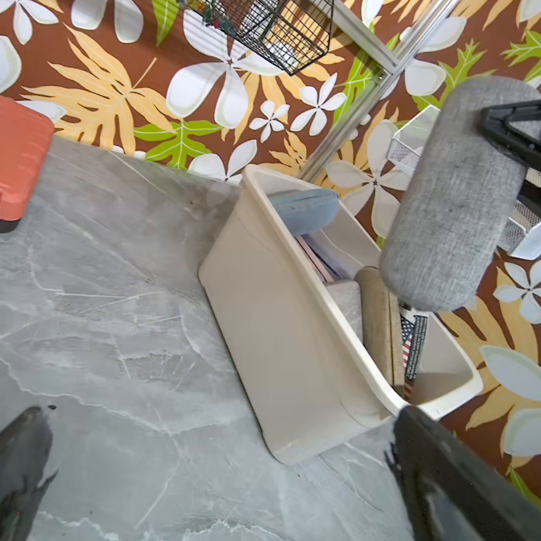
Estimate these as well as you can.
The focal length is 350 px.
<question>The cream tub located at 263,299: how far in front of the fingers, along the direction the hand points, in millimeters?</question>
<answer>270 millimeters</answer>
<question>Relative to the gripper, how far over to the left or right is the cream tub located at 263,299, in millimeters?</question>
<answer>51 millimeters right</answer>
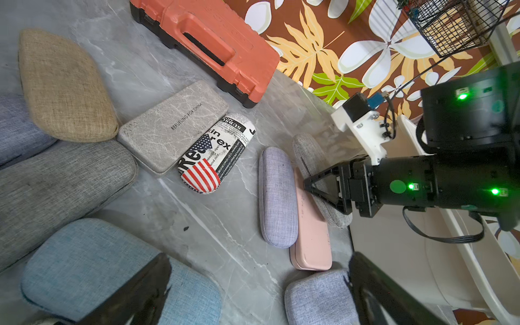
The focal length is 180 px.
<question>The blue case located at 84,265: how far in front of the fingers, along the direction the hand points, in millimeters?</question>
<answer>30 millimeters</answer>
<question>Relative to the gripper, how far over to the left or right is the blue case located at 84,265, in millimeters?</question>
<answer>136 millimeters left</answer>
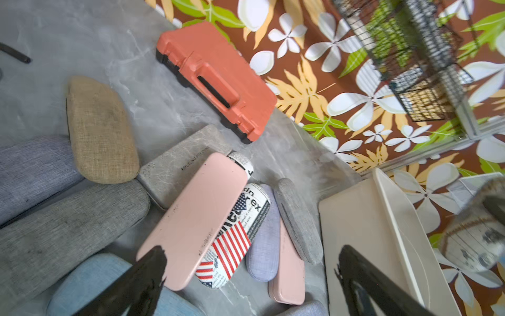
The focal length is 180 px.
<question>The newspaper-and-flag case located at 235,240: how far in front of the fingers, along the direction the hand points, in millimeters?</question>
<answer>120 millimeters</answer>
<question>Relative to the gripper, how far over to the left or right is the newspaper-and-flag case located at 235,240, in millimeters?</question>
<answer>23 millimeters left</answer>
